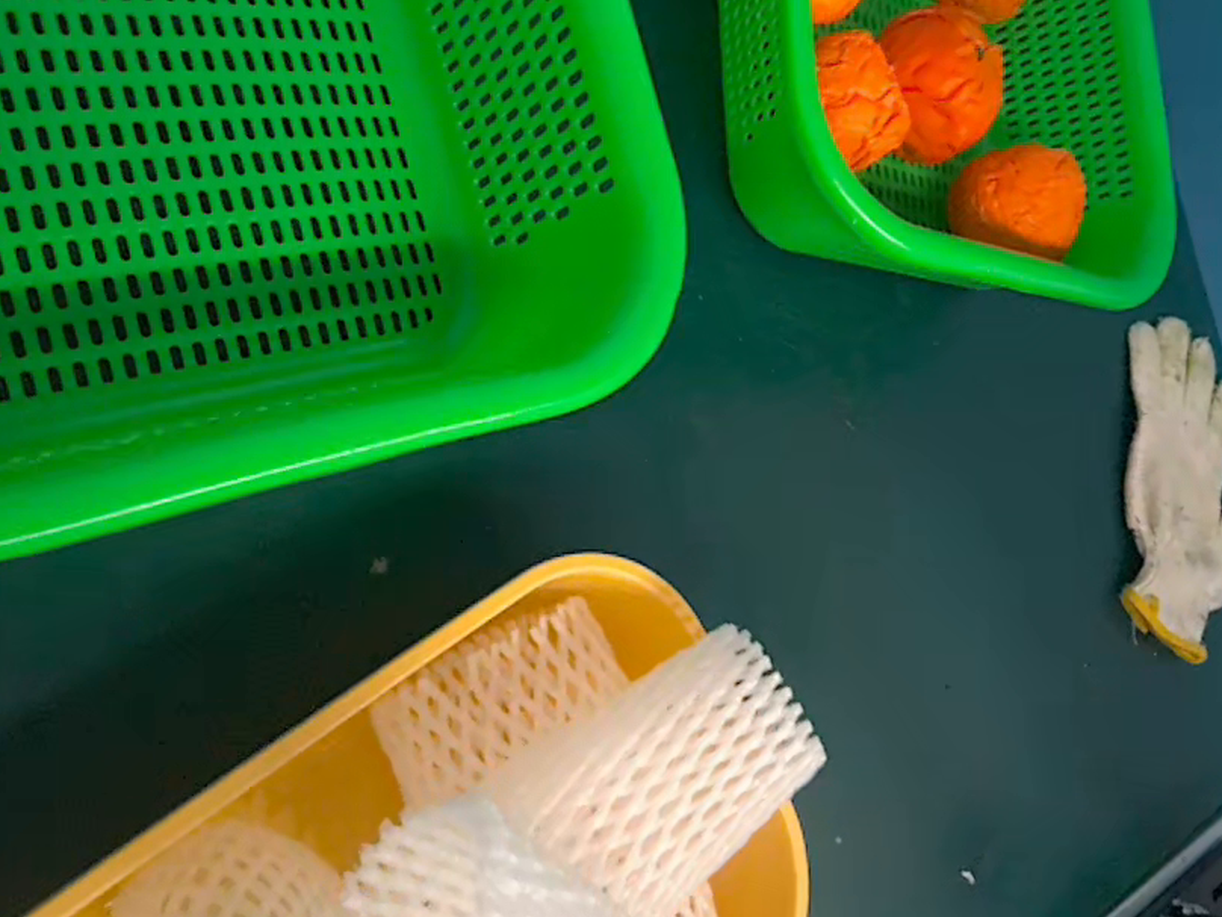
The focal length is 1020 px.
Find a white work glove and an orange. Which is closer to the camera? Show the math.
White work glove: at (1190, 533), depth ≈ 63.5 cm
Orange: at (1018, 192), depth ≈ 52.2 cm
Comparison: 52.2 < 63.5
Closer to the camera: orange
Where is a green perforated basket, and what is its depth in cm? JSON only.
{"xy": [50, 147], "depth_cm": 30.8}
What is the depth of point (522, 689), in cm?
32.7
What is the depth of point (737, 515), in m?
0.443
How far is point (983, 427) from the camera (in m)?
0.553
